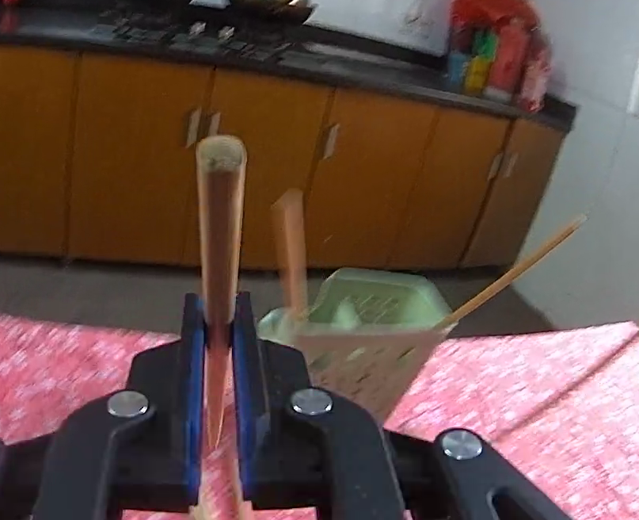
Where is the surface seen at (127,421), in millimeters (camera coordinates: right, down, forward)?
(-30, 27, 72)

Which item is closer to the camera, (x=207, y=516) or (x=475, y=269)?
(x=207, y=516)

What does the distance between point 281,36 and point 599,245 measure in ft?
4.927

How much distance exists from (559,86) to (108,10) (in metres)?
1.924

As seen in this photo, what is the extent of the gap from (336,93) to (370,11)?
720 mm

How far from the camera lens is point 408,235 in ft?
6.073

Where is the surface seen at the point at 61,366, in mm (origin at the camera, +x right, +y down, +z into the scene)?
(-221, 101, 379)

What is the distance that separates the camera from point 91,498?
56 millimetres

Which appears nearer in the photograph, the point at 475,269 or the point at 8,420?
the point at 8,420

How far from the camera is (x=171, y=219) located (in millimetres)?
1462

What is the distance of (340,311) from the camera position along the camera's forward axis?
1.270ft

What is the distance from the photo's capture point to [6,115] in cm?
109.0

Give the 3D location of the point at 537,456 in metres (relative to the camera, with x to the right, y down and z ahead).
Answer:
(0.239, 0.211, 0.454)

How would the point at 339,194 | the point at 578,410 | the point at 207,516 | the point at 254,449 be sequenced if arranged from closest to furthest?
the point at 254,449 → the point at 207,516 → the point at 578,410 → the point at 339,194

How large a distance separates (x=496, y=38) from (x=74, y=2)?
1.720 meters

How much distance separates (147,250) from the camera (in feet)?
4.918

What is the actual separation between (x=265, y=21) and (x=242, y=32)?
0.086 m

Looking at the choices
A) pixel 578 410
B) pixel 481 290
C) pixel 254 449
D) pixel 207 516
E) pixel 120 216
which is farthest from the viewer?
pixel 481 290

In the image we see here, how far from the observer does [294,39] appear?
1.775m

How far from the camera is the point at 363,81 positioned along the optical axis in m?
1.433

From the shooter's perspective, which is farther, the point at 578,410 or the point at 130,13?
the point at 130,13

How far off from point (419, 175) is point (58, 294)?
1279 mm

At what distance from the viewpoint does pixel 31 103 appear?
1101mm
